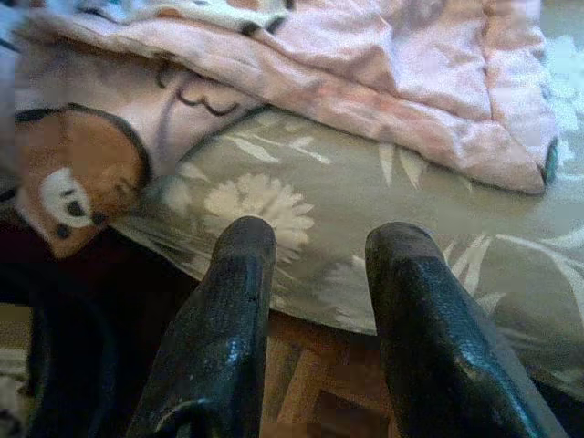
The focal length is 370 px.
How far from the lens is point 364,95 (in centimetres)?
31.5

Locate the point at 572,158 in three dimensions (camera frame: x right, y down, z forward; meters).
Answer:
(0.233, -0.049, 0.300)

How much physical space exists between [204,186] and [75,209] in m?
0.116

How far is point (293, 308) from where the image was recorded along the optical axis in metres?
0.457

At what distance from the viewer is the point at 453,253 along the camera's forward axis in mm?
298

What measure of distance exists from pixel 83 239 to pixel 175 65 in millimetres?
184

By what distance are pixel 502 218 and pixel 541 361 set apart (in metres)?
0.146

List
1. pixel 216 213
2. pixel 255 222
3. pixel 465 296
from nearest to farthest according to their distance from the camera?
pixel 465 296 < pixel 255 222 < pixel 216 213

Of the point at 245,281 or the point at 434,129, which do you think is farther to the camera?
the point at 434,129

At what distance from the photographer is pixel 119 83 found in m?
0.332

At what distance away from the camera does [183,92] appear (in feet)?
1.059

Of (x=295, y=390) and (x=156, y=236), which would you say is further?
(x=295, y=390)

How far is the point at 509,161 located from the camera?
0.280 m

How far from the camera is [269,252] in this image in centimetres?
8.6

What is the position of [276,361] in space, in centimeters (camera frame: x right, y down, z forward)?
(-2.6, 27.0, 69.5)

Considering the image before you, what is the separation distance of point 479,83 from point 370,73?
0.095 m

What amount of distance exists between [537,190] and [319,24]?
232 mm

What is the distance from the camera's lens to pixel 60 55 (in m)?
0.338

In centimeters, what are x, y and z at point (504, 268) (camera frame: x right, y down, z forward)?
(16.9, 4.0, 28.9)

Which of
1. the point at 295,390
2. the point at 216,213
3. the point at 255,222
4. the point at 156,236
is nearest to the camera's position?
the point at 255,222

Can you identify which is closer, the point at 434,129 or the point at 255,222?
the point at 255,222

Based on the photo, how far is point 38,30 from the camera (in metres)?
0.332

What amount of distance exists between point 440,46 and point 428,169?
131mm
